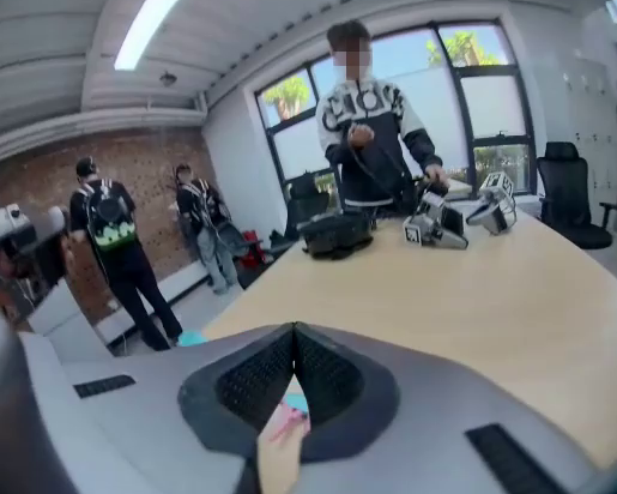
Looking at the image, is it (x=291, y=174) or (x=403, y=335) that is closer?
(x=403, y=335)

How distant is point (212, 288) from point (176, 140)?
2.352 metres

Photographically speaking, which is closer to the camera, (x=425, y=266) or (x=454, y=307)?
(x=454, y=307)

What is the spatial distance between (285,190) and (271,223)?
1.949 feet

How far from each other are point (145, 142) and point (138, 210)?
39.00 inches

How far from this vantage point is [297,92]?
6.508 ft

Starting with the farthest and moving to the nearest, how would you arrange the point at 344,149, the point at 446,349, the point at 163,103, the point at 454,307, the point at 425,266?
the point at 163,103, the point at 344,149, the point at 425,266, the point at 454,307, the point at 446,349

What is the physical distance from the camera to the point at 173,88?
5.121 feet

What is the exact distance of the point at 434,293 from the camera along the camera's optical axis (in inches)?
13.94

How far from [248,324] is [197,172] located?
2.998 meters

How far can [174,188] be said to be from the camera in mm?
2172

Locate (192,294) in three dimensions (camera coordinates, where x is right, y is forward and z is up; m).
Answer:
(-1.694, 2.323, -0.721)

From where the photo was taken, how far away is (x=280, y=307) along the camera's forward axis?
1.538ft

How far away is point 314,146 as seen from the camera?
7.549 feet

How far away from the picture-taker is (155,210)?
6.369ft

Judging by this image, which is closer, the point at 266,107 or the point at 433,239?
the point at 433,239

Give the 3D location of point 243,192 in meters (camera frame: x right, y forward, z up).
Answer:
(-1.069, 2.778, 0.899)

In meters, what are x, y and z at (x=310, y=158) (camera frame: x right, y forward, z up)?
(0.045, 2.407, 1.262)

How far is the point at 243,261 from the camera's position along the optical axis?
9.086 ft

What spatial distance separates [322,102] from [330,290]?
0.941 meters

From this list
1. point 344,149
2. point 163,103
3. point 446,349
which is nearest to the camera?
point 446,349

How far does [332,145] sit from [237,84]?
7.840ft

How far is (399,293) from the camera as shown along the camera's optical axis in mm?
394
